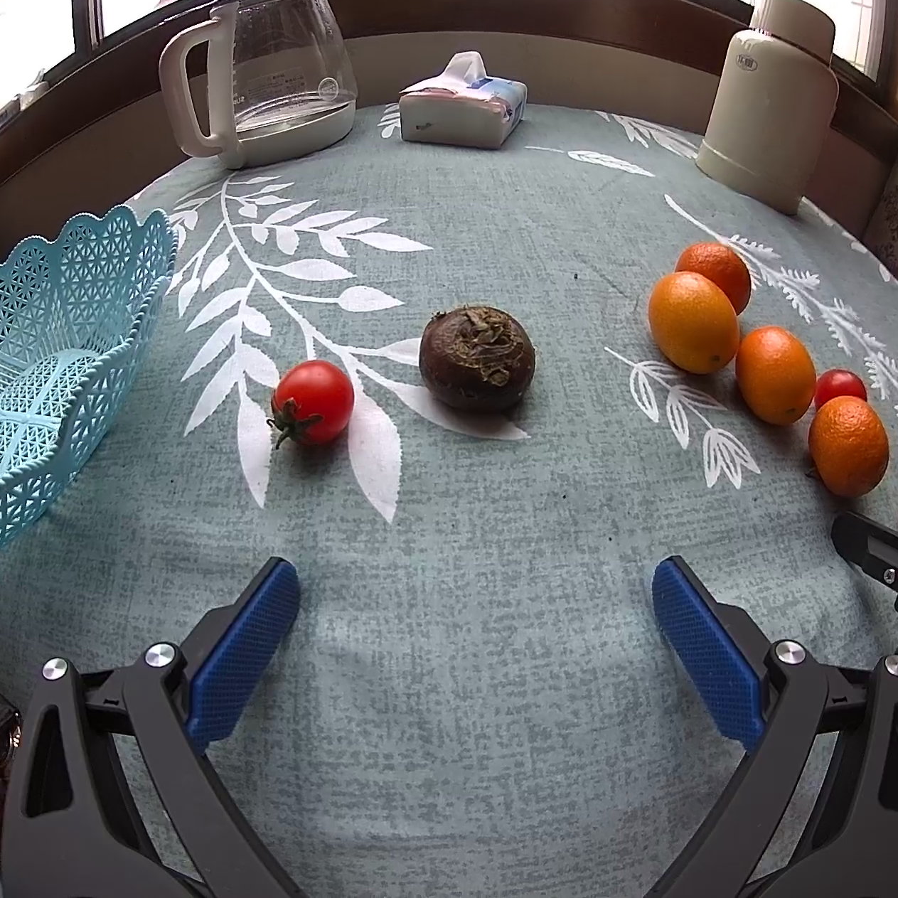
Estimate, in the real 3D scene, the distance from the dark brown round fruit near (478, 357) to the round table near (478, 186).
about 17.7cm

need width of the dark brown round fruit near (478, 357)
about 3.9cm

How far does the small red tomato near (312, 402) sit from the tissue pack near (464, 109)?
about 30.8cm

